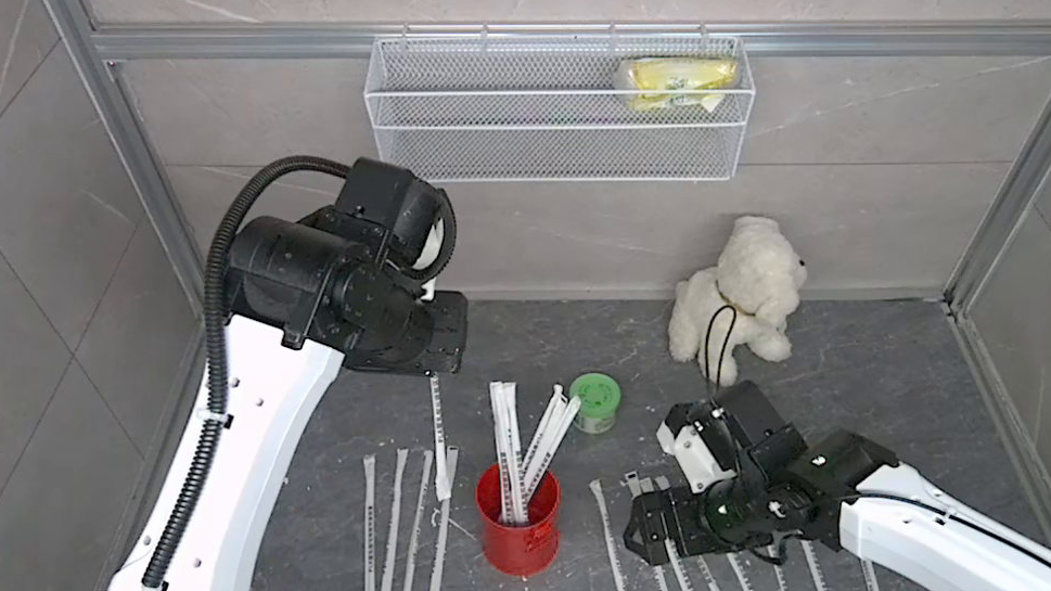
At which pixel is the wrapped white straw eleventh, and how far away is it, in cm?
(398, 488), 100.8 cm
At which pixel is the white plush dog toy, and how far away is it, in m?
(756, 278), 0.993 m
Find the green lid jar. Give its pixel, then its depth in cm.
(600, 394), 105.1 cm
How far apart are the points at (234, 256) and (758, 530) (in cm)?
48.0
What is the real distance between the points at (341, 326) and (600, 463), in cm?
62.7
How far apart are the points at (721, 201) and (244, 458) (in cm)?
86.6
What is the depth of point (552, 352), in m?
1.167
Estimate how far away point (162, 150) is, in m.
1.082
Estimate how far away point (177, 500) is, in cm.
42.7
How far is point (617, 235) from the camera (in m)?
1.181
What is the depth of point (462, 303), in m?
0.620
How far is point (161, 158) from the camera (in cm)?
108.4
